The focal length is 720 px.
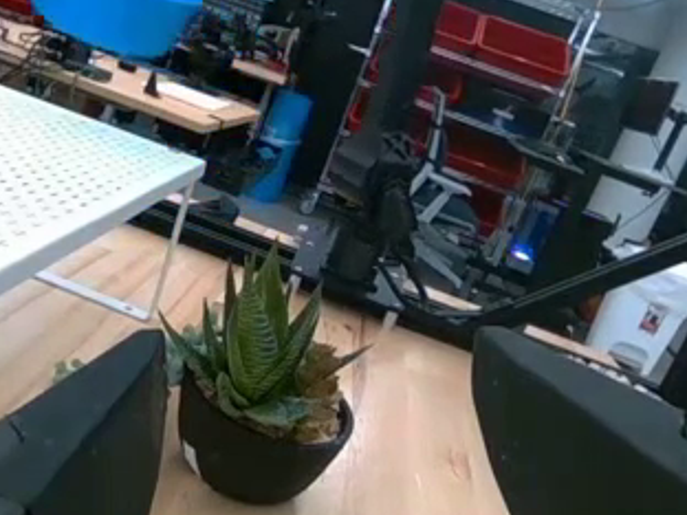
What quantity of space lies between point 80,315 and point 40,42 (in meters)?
1.793

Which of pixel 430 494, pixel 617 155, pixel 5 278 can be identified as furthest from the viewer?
pixel 617 155

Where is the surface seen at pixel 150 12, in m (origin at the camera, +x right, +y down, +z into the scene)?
(-0.122, -0.155, 0.434)

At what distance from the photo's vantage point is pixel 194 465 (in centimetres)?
39.3

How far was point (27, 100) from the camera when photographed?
1.668 feet

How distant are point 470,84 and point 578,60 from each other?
0.553 metres

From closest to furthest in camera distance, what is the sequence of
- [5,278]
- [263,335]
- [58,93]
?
[5,278]
[263,335]
[58,93]

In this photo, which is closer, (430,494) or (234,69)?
(430,494)

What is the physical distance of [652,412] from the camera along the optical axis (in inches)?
3.16

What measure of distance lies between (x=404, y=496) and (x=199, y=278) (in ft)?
1.038

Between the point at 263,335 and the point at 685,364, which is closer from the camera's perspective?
the point at 263,335

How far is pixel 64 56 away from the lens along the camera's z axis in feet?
6.561

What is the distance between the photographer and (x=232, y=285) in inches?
15.56

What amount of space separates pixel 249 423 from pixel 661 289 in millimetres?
3807

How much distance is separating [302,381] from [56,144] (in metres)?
0.216

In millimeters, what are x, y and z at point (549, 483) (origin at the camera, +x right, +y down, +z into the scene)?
(24, 27, 88)

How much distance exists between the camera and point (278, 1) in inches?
141.46

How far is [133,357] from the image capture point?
3.60 inches

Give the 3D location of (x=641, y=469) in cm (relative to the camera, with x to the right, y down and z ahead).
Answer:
(2.8, 2.0, 7.2)

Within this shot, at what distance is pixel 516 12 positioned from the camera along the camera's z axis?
387.4cm

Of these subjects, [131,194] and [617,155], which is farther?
[617,155]

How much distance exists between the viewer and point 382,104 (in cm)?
71.6
